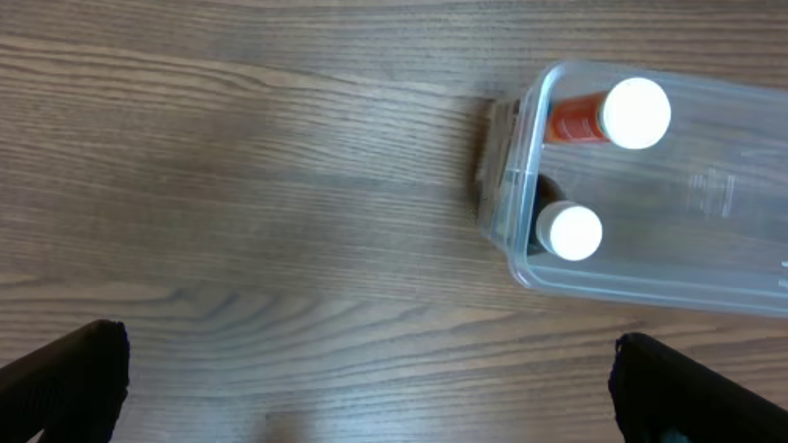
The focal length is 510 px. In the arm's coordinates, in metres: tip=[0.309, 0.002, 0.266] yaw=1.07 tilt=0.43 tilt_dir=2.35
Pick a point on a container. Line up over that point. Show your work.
Container: at (729, 207)
Going straight down, the gripper lands at: (317, 198)
Gap right in the picture ~ 0.332 m
Gap up in the picture ~ -0.010 m
Picture right, in the arm's axes = (cos(yaw), sin(yaw)) = (cos(1.07), sin(1.07)) = (0.480, 0.877)
Picture up, in the arm's axes = (-sin(yaw), cos(yaw)) = (-0.877, 0.480)
Move = gap right * picture right + gap up * picture up = 0.332 * (0.480, 0.877) + (-0.010) * (-0.877, 0.480) = (0.168, 0.286) m
Target = tip + move = (0.309, 0.002) + (0.168, 0.286) = (0.477, 0.288) m
Length of the move = sqrt(0.168**2 + 0.286**2) = 0.332 m
Already lined up (within 0.02 m)? 0.332 >= 0.02, so no
